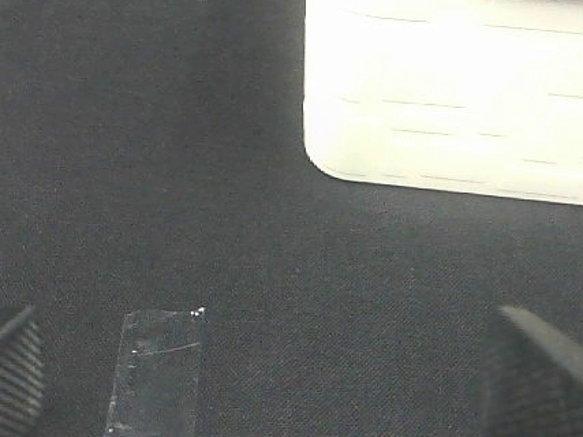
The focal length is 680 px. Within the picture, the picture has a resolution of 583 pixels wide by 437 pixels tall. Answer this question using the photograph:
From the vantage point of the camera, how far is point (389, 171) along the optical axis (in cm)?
42.8

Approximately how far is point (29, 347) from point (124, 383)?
0.853 ft

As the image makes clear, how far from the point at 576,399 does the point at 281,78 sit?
1.405ft

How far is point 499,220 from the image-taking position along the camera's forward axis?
43.4cm

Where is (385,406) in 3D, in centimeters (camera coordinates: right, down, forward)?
(4.8, 9.6, 35.9)

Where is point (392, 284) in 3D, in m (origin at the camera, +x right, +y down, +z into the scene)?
(0.058, 0.038, 0.402)

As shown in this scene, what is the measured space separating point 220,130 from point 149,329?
154 mm

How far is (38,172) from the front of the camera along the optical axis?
433mm

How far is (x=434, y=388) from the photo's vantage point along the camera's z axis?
366 mm

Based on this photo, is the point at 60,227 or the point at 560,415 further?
the point at 60,227

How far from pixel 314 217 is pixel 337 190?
0.090 ft

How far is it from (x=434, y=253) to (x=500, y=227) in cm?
4.8

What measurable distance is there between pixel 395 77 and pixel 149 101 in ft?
0.651

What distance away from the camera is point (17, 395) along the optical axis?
0.346 feet

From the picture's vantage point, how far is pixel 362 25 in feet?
1.062

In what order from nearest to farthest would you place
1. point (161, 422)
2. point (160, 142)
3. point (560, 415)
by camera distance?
point (560, 415), point (161, 422), point (160, 142)

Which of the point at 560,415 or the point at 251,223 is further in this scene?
the point at 251,223

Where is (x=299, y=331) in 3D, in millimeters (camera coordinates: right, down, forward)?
(4, 62, 381)

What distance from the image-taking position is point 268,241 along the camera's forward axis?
41.4 cm

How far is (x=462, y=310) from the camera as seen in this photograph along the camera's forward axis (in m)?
0.394

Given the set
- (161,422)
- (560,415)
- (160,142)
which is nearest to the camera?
(560,415)

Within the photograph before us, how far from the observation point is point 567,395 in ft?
0.310
